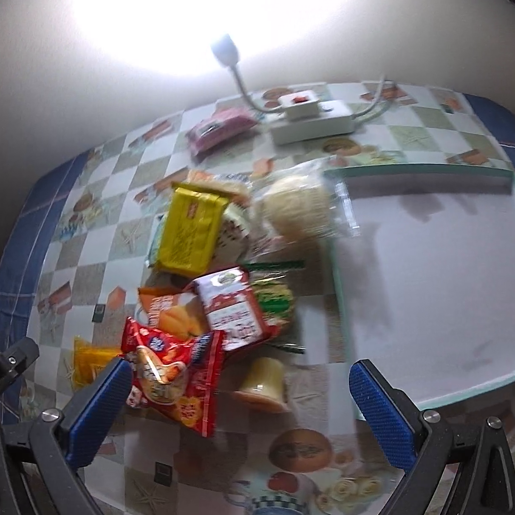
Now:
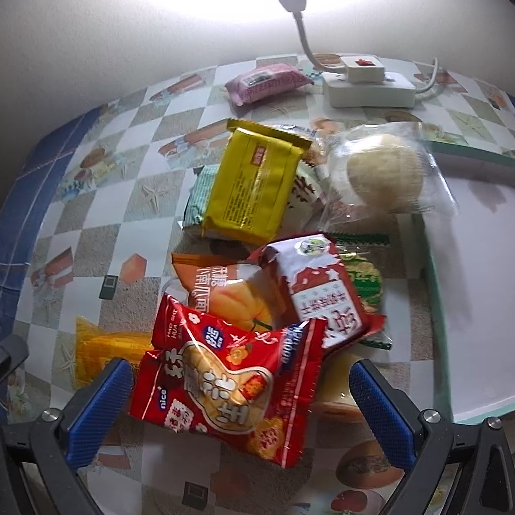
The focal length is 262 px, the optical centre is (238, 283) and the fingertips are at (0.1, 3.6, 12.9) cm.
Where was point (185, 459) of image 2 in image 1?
[155, 442]
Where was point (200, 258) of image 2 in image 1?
[157, 290]
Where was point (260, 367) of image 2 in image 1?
[179, 362]
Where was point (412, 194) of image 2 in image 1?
[316, 225]
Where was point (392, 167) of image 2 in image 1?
[296, 205]
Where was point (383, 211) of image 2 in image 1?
[295, 242]
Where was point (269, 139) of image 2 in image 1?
[199, 196]
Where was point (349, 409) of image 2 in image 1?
[265, 400]
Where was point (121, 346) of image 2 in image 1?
[104, 354]
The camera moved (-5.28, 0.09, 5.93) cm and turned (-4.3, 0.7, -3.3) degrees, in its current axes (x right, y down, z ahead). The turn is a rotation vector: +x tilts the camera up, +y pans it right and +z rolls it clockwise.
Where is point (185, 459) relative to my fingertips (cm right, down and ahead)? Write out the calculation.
In image 1: (155, 442)
Lens distortion: significant, but it mostly cancels in the depth
With the camera's turn undone = (155, 442) rotated by (4.3, -0.7, 3.3) degrees = (147, 412)
Disparity in y = 412 - 459 = -47 px
Pixels from centre = 412 - 283 = 129 px
Depth = (focal length × move down - pixels from centre × move ahead) / disparity = (262 × 0.09 - 129 × 5.93) / (-47) = (23.58 - 764.97) / (-47) = -741.39 / (-47) = 15.8 cm
Right of the camera ≈ -3.9 cm
Down from the camera ≈ 12.9 cm
Offset = (right, down, depth) - fingertips = (-3.9, 12.9, 15.8) - (0.1, 3.6, 12.9) = (-4.0, 9.3, 2.9) cm
Would the fingertips close on that exact spot? no
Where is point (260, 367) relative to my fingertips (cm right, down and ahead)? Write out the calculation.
In image 1: (179, 362)
Lens distortion: small
With the camera's turn undone = (179, 362) rotated by (4.3, -0.7, 3.3) degrees = (173, 338)
Disparity in x = 173 - 260 = -87 px
Pixels from centre = 173 - 238 = -65 px
Depth = (focal length × move right - pixels from centre × move ahead) / disparity = (262 × (-5.28) - (-65) × 5.93) / (-87) = (-1383.36 - (-385.45)) / (-87) = -997.91 / (-87) = 11.5 cm
Right of the camera ≈ 1.0 cm
Down from the camera ≈ 3.8 cm
Offset = (right, down, depth) - fingertips = (1.0, 3.8, 11.5) - (0.1, 3.6, 12.9) = (0.9, 0.2, -1.4) cm
Would the fingertips close on that exact spot? yes
